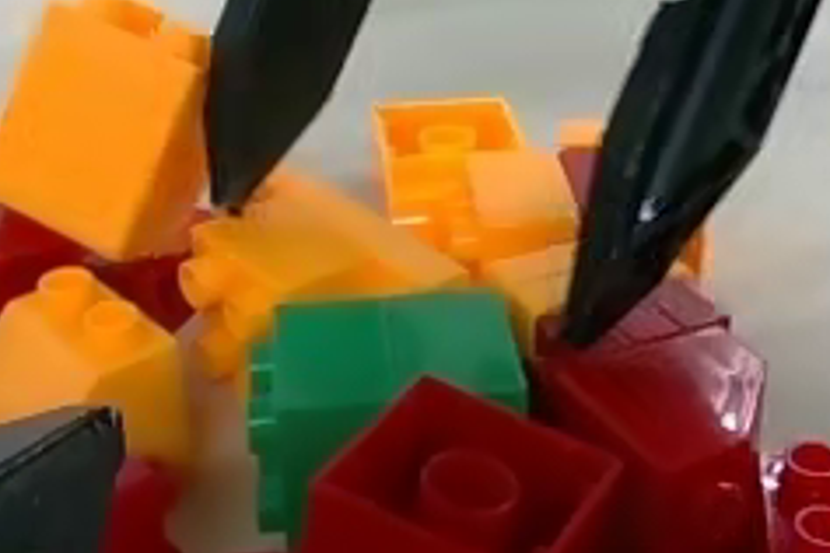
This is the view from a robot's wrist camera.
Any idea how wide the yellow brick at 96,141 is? roughly 1.4 inches
